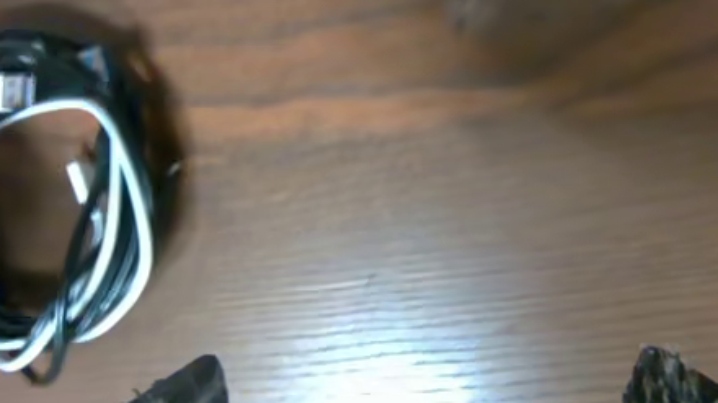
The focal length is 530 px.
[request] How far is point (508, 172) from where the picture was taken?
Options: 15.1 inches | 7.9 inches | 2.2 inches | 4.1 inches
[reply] 7.9 inches
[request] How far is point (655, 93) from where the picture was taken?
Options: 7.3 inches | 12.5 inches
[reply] 7.3 inches
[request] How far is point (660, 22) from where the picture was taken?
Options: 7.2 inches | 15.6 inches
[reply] 7.2 inches
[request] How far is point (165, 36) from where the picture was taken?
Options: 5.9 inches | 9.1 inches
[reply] 9.1 inches
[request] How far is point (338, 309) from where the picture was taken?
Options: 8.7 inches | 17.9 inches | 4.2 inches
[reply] 8.7 inches
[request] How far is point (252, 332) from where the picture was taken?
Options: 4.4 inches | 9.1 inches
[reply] 9.1 inches
